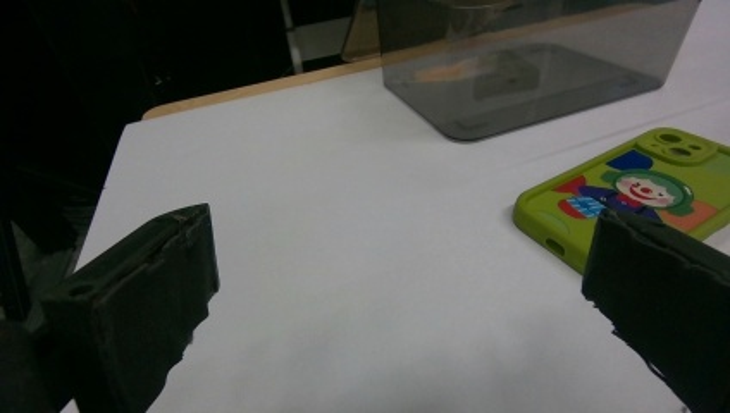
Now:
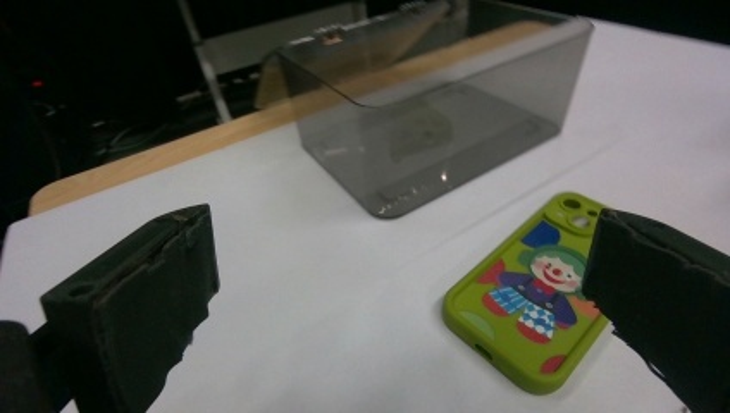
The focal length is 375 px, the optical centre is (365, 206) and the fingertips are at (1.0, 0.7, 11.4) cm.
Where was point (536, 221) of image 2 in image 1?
[625, 149]
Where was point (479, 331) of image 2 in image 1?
[553, 225]
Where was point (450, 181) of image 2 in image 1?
[532, 117]
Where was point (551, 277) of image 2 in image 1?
[639, 194]
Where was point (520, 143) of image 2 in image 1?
[615, 93]
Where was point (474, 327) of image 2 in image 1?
[548, 222]
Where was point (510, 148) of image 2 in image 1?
[602, 94]
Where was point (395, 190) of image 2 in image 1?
[473, 121]
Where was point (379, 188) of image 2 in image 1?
[458, 119]
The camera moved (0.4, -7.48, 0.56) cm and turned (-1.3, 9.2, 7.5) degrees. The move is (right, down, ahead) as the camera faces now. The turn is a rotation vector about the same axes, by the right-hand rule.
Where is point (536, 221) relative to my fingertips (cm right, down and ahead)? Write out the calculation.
Same point in image 1: (625, 149)
Lens distortion: small
Without the rotation = (625, 149) rotated by (1.3, -9.2, -7.5) degrees = (536, 119)
Parallax in y = 119 - 221 = -102 px
Pixels from centre = 119 - 206 = -87 px
Depth = (focal length × move down - pixels from centre × move ahead) / parallax = (375 × (-7.48) - (-87) × 0.56) / (-102) = (-2805 - (-48.72)) / (-102) = -2756.28 / (-102) = 27.0 cm
Right of the camera = (x - centre x) × depth / focal length = (536 - 365) × 27.0 / 375 = 12.3 cm
Down from the camera = (y - centre y) × depth / focal length = (221 - 206) × 27.0 / 375 = 1.1 cm
From the fingertips = (right, down, depth) - fingertips = (12.3, 1.1, 27.0) - (1.0, 0.7, 11.4) = (11.3, 0.4, 15.6) cm
If I closed now, would that point be between the fingertips? no
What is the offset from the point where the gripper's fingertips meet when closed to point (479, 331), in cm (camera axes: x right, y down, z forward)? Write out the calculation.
Same point in image 1: (553, 225)
Lens distortion: small
Without the rotation = (553, 225) rotated by (1.3, -9.2, -7.5) degrees = (483, 196)
Parallax in y = 196 - 331 = -135 px
Pixels from centre = 196 - 206 = -10 px
Depth = (focal length × move down - pixels from centre × move ahead) / parallax = (375 × (-7.48) - (-10) × 0.56) / (-135) = (-2805 - (-5.6)) / (-135) = -2799.4 / (-135) = 20.7 cm
Right of the camera = (x - centre x) × depth / focal length = (479 - 365) × 20.7 / 375 = 6.3 cm
Down from the camera = (y - centre y) × depth / focal length = (331 - 206) × 20.7 / 375 = 6.9 cm
From the fingertips = (right, down, depth) - fingertips = (6.3, 6.9, 20.7) - (1.0, 0.7, 11.4) = (5.3, 6.2, 9.3) cm
If I closed now, would that point be between the fingertips? no
